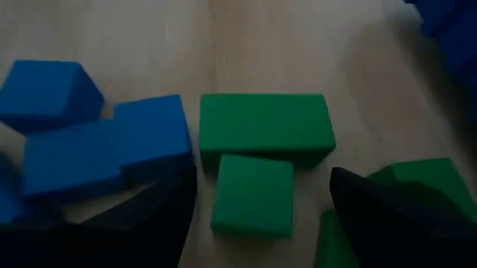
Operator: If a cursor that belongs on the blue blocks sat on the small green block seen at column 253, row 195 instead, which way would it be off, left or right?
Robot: Right
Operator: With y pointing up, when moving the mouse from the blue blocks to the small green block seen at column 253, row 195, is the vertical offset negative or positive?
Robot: Negative
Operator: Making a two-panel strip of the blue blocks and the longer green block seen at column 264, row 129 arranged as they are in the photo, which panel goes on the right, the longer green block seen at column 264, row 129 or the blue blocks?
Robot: The longer green block
